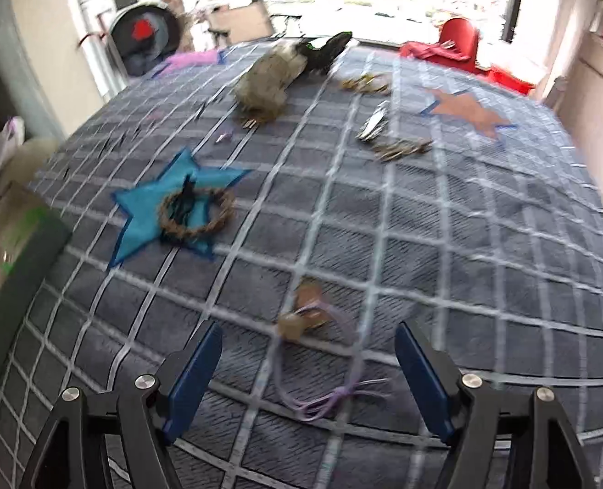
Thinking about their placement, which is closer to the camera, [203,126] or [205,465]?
[205,465]

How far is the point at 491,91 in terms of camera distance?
1.054 ft

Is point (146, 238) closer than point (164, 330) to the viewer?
No

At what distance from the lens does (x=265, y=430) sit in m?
0.114

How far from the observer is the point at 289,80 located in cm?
26.7

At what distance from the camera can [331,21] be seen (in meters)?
1.533

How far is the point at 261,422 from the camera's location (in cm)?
11.6

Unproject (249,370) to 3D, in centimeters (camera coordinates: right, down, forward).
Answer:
(-2.7, 6.4, 13.2)

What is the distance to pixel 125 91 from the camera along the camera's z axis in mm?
381

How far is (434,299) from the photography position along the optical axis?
0.147 meters

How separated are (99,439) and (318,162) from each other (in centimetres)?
21.9

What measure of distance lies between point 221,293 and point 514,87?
1826mm

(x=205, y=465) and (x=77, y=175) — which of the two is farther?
(x=77, y=175)

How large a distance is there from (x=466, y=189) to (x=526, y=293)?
0.094 m

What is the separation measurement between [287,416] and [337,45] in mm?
373

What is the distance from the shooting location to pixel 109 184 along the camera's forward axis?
0.745ft

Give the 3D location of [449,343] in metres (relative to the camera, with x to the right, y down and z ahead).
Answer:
(0.081, 0.053, 0.132)

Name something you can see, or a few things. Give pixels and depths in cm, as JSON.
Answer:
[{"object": "silver clip", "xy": [372, 125], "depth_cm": 23.6}, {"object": "blue star", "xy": [145, 214], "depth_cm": 19.8}, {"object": "spotted fabric pouch", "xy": [269, 81], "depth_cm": 25.1}]
